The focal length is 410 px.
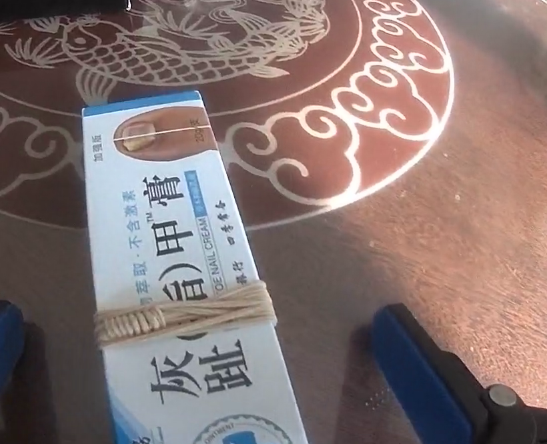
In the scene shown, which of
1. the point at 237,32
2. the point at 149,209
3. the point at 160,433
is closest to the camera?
the point at 160,433

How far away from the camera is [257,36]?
0.190 metres

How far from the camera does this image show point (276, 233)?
0.442ft

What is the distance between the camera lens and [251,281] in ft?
0.323

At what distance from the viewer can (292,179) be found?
0.147 meters

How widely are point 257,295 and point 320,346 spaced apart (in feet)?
0.112

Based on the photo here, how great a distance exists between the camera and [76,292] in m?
0.112

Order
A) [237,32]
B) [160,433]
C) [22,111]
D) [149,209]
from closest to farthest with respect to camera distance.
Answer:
[160,433] → [149,209] → [22,111] → [237,32]

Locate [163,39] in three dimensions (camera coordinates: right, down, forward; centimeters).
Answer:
(-5.1, -8.8, 17.9)

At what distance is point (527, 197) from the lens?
0.538 ft

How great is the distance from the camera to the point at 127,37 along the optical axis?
6.97 inches

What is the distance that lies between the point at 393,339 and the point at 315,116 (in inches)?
3.83

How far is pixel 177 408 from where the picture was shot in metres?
0.080

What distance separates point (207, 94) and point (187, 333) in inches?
4.25

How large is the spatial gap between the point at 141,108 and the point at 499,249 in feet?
0.470

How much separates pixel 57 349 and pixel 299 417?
70 millimetres

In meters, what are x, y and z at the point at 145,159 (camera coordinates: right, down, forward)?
(-0.036, -0.018, 0.112)

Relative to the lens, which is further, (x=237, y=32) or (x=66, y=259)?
(x=237, y=32)

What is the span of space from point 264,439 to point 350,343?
4.8 centimetres

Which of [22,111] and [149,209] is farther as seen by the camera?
[22,111]

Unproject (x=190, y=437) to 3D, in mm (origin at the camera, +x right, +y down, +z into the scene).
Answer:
(-15, 46, 77)

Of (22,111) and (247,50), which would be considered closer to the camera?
(22,111)

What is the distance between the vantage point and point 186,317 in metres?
0.090
